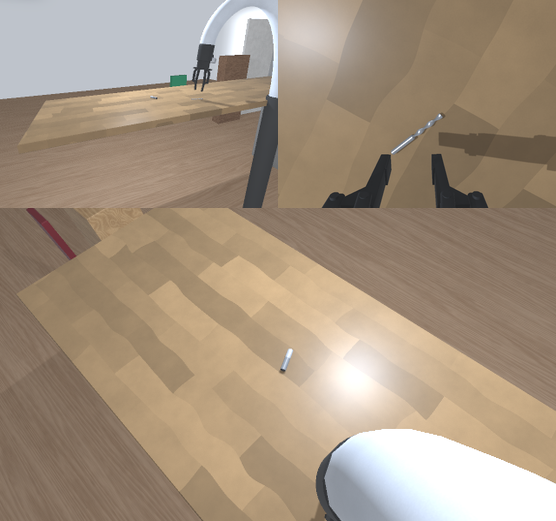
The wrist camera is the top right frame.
How do I get my jaws over to the drill bit? Need all three directions.
Answer:
0.3 cm to the right, 0.2 cm up, 4.4 cm forward.
